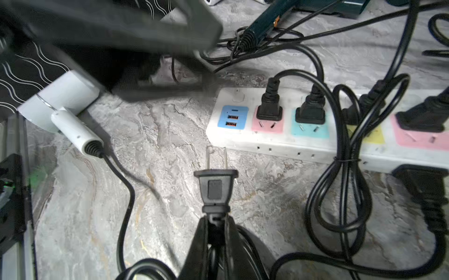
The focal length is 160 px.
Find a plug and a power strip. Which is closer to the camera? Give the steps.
Plug: at (269, 110), depth ≈ 17.3 cm
Power strip: at (393, 147), depth ≈ 13.6 cm
Comparison: 13.6 < 17.3
Answer: power strip
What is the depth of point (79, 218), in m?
0.21
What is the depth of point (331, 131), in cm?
15.8
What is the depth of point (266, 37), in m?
0.31
